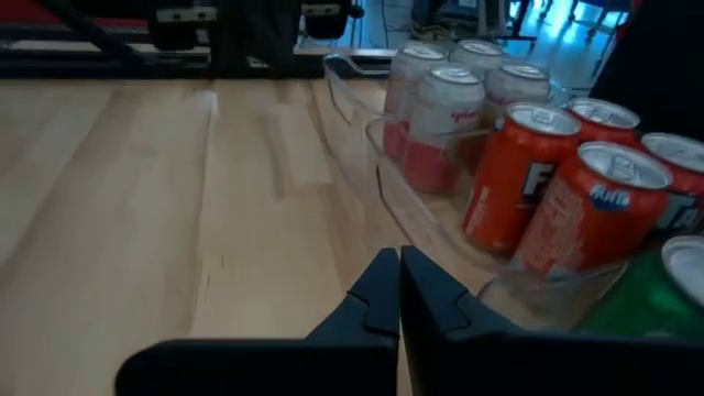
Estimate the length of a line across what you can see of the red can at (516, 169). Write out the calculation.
Physical size: about 13.4 cm
Edge pixels: (472, 242), (554, 109)
Size in the image = sqrt((554 - 472)^2 + (242 - 109)^2) = 156 px
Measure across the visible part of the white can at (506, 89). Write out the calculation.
Physical size: about 6.1 cm
Edge pixels: (485, 99), (546, 72)
Size in the image = sqrt((546 - 485)^2 + (99 - 72)^2) = 67 px
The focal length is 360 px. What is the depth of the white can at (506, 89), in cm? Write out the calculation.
Depth = focal length * physical size / size in the image = 360 * 6.1 / 67 = 32.8 cm
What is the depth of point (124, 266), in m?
0.284
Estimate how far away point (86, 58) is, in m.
0.565
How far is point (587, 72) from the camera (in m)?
3.494
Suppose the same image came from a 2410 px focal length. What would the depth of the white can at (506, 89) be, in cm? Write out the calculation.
Depth = focal length * physical size / size in the image = 2410 * 6.1 / 67 = 219.4 cm
